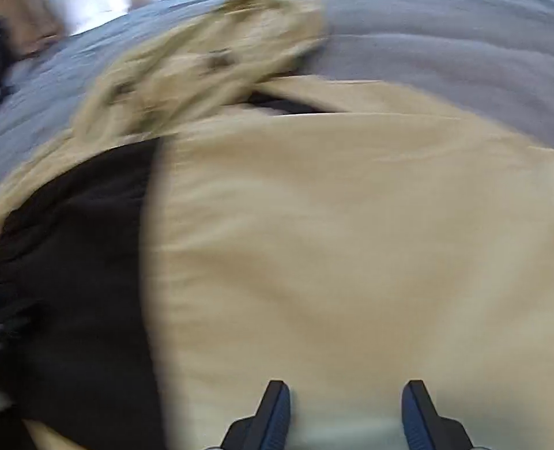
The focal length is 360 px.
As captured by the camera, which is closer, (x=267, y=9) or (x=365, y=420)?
(x=365, y=420)

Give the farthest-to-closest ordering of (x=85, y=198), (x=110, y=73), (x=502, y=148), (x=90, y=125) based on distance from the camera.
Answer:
1. (x=110, y=73)
2. (x=90, y=125)
3. (x=85, y=198)
4. (x=502, y=148)

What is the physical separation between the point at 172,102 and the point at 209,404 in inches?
9.92

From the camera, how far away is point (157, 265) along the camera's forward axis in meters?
0.172

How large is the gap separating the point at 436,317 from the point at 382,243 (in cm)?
4.2

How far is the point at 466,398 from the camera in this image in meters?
0.095

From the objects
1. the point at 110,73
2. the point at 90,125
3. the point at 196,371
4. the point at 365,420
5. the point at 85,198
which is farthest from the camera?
the point at 110,73

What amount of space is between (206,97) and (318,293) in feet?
0.660

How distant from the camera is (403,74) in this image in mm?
264

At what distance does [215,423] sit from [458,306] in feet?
0.327

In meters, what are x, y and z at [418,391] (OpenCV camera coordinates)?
(0.042, 0.049, 0.091)

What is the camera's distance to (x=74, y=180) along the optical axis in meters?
0.238

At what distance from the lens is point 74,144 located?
0.296m

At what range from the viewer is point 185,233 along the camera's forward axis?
182 millimetres

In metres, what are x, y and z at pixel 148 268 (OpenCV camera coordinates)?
(-0.066, 0.020, 0.172)

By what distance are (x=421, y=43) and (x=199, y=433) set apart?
37.3cm

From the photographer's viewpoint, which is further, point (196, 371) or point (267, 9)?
point (267, 9)

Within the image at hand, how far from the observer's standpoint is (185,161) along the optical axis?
8.69 inches

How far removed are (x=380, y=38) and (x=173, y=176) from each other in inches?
10.34

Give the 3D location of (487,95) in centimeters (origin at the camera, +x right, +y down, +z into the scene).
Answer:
(15.7, -11.2, 23.1)

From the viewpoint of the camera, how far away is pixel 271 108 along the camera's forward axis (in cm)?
24.4

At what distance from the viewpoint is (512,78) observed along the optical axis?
0.248 metres
